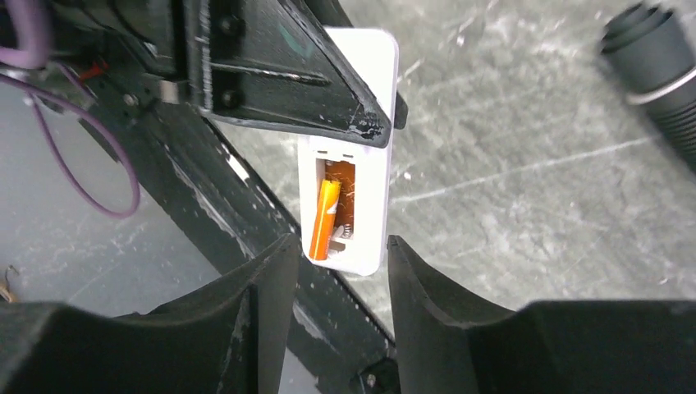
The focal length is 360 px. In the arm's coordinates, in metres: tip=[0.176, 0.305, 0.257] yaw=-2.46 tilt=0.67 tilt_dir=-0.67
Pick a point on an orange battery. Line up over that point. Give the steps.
Orange battery: at (329, 192)
Where the gripper would land: (356, 215)
Gap right in the image ≈ -0.014 m
Gap up in the image ≈ 0.013 m
Image right, in the arm's axes = (cos(yaw), sin(yaw)) = (cos(-2.46), sin(-2.46)) = (-0.777, -0.630)
Image up, in the arm's axes = (-sin(yaw), cos(yaw)) = (0.630, -0.777)
Move = gap right × image right + gap up × image up = -0.014 × (-0.777, -0.630) + 0.013 × (0.630, -0.777) = (0.019, -0.001) m
Target = tip + move = (0.176, 0.305) + (0.019, -0.001) = (0.195, 0.304) m
Length of the move = √(0.019² + (-0.001)²) = 0.019 m
Already lined up (within 0.02 m)? 0.019 < 0.02, so yes
